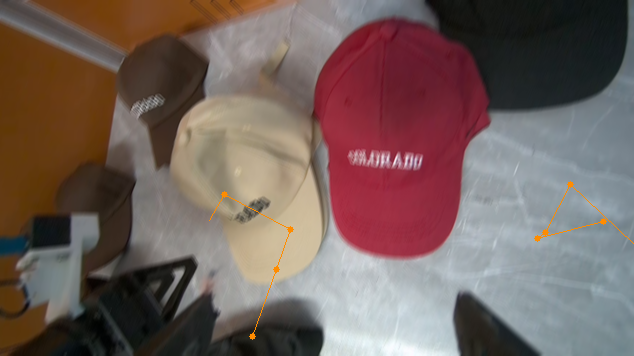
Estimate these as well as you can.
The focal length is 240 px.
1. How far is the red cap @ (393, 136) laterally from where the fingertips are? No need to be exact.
Right by 2 in
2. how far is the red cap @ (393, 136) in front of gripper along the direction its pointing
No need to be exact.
6 in
